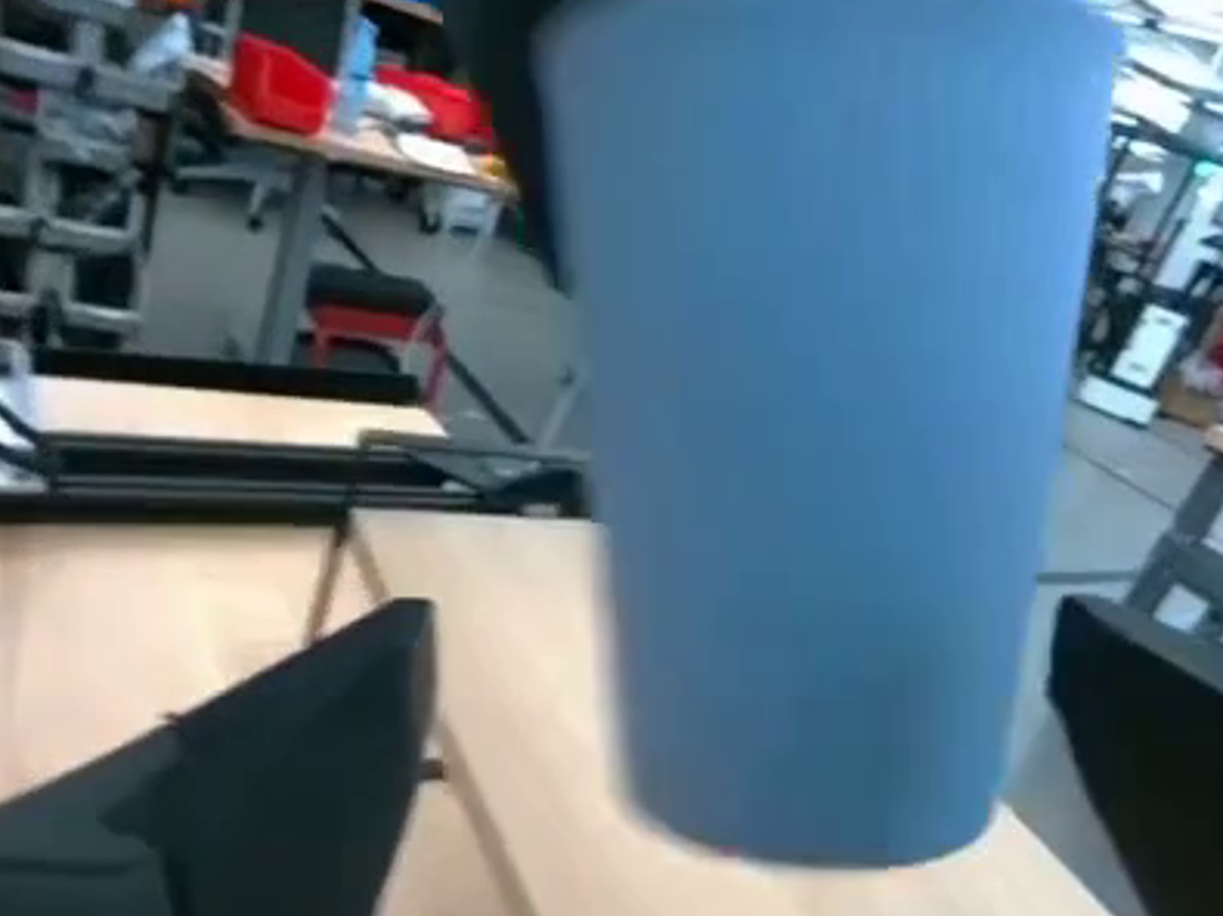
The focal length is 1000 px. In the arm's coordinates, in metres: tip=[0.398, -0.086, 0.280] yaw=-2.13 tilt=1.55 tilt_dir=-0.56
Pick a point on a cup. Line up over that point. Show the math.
Cup: at (828, 397)
Where the gripper would land: below the image
Gap right in the image ≈ 0.005 m
Gap up in the image ≈ 0.021 m
Image right, in the arm's axes = (cos(yaw), sin(yaw)) = (cos(-2.13), sin(-2.13)) = (-0.531, -0.848)
Image up, in the arm's axes = (-sin(yaw), cos(yaw)) = (0.848, -0.531)
Move = gap right × image right + gap up × image up = 0.005 × (-0.531, -0.848) + 0.021 × (0.848, -0.531) = (0.015, -0.015) m
Goal = tip + move = (0.398, -0.086) + (0.015, -0.015) = (0.413, -0.101) m
Distance to move = √(0.015² + (-0.015)²) = 0.021 m
Lined up to begin with (within 0.02 m)? 0.021 ≥ 0.02, so no
